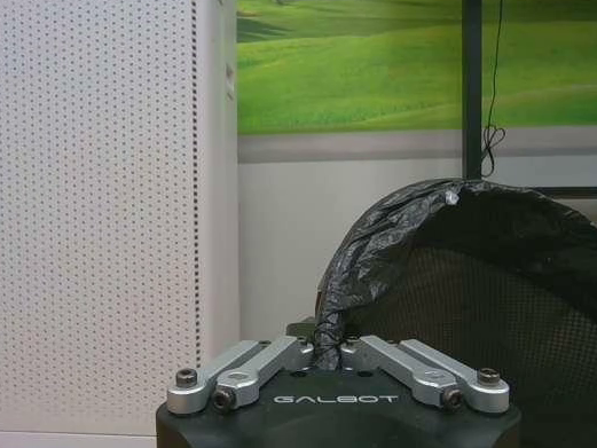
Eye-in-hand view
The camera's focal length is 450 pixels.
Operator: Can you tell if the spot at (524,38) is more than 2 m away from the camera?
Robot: Nope.
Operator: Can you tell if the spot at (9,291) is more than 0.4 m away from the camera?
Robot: Yep.
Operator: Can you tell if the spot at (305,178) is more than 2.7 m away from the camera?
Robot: Nope.
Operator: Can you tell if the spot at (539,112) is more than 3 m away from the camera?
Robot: Nope.
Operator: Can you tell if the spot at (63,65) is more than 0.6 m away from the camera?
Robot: Yep.
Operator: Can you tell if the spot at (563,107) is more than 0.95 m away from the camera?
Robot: Yep.
